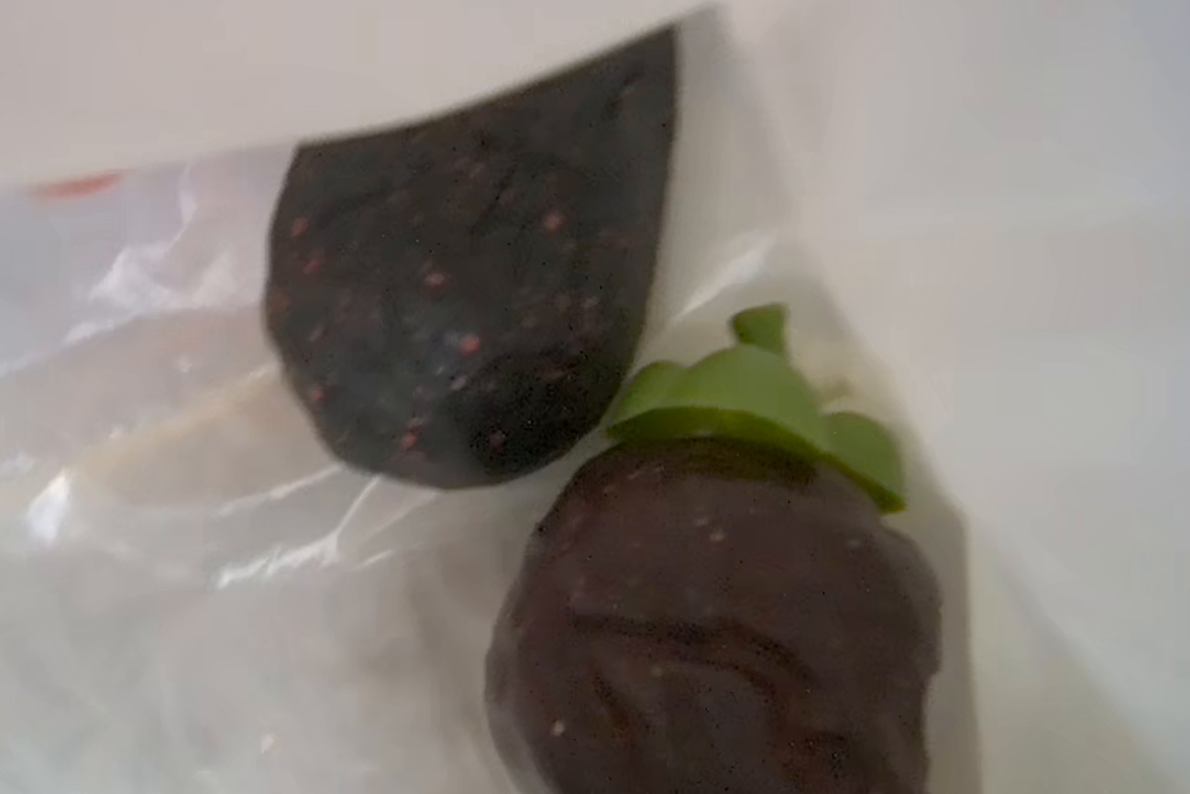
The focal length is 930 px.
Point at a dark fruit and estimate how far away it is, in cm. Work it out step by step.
Pixel: (461, 257)
Edge pixels: (279, 353), (657, 232)
Span in pixels = sqrt((657 - 279)**2 + (353 - 232)**2) = 397 px
Physical span ~ 5.5 cm
Depth = focal length * physical span / span in pixels = 930 * 5.5 / 397 = 12.9 cm
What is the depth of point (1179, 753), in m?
0.131
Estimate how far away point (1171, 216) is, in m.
0.144
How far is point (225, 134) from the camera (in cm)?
18.5
